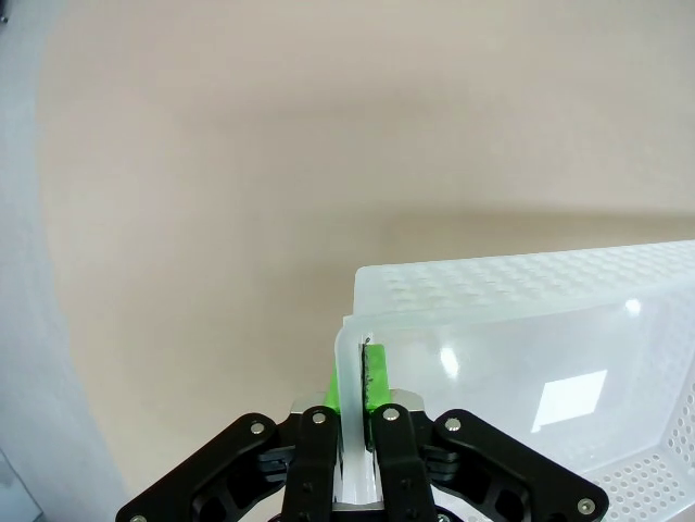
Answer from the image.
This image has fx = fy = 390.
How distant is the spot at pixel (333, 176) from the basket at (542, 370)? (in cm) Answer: ~17.5 cm
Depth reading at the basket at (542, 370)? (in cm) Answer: ~21.0 cm
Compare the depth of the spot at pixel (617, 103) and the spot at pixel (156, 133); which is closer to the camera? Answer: the spot at pixel (617, 103)
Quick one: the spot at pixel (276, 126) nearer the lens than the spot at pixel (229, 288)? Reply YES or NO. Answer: YES
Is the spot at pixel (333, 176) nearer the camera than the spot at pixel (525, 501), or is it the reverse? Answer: the spot at pixel (525, 501)
